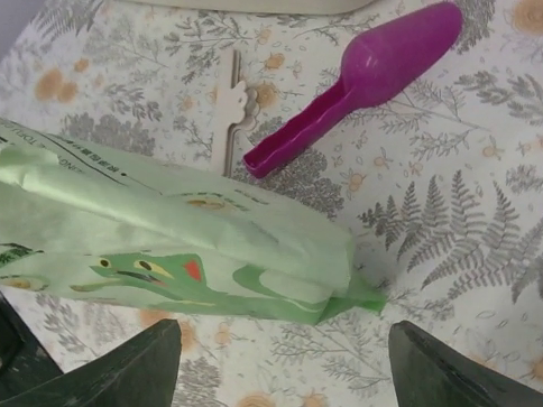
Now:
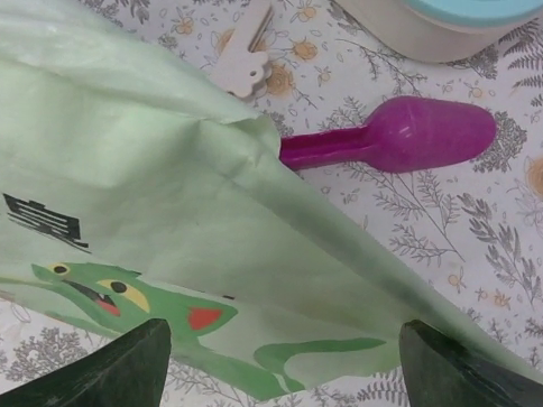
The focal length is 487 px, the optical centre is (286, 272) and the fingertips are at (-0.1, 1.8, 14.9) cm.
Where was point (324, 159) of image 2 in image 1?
[320, 125]
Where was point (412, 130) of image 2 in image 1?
[374, 57]
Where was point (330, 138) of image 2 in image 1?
[317, 108]
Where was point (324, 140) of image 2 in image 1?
[315, 112]
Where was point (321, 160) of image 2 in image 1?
[318, 128]
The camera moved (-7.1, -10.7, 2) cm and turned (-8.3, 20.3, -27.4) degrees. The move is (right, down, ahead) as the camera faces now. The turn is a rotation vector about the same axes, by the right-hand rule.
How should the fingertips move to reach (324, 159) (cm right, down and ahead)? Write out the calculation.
Same point in image 1: (320, 125)
Lens distortion: small
With the camera's turn undone = (320, 125) rotated by (8.3, -20.3, 27.4) degrees = (235, 36)
Disparity in y = 36 - 159 = -123 px
Pixels from centre = 36 - 272 = -236 px
Depth = (focal length * move down - pixels from centre * move ahead) / disparity = (487 * (-10.7) - (-236) * 2) / (-123) = (-5210.9 - (-472)) / (-123) = -4738.9 / (-123) = 38.5 cm
Right of the camera = (x - centre x) * depth / focal length = (324 - 286) * 38.5 / 487 = 3.0 cm
Down from the camera = (y - centre y) * depth / focal length = (159 - 272) * 38.5 / 487 = -8.9 cm
From the fingertips = (right, down, depth) - fingertips = (3.0, -8.9, 38.5) - (-0.1, 1.8, 14.9) = (3.1, -10.7, 23.6) cm
If I closed now, would that point be between the fingertips? no
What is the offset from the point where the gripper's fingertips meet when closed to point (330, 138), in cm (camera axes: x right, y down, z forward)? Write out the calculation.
Same point in image 1: (317, 108)
Lens distortion: small
With the camera's turn undone = (317, 108) rotated by (8.3, -20.3, 27.4) degrees = (241, 18)
Disparity in y = 18 - 138 = -120 px
Pixels from centre = 18 - 272 = -254 px
Depth = (focal length * move down - pixels from centre * move ahead) / disparity = (487 * (-10.7) - (-254) * 2) / (-120) = (-5210.9 - (-508)) / (-120) = -4702.9 / (-120) = 39.2 cm
Right of the camera = (x - centre x) * depth / focal length = (330 - 286) * 39.2 / 487 = 3.5 cm
Down from the camera = (y - centre y) * depth / focal length = (138 - 272) * 39.2 / 487 = -10.8 cm
From the fingertips = (right, down, depth) - fingertips = (3.5, -10.8, 39.2) - (-0.1, 1.8, 14.9) = (3.6, -12.6, 24.3) cm
If I closed now, would that point be between the fingertips? no
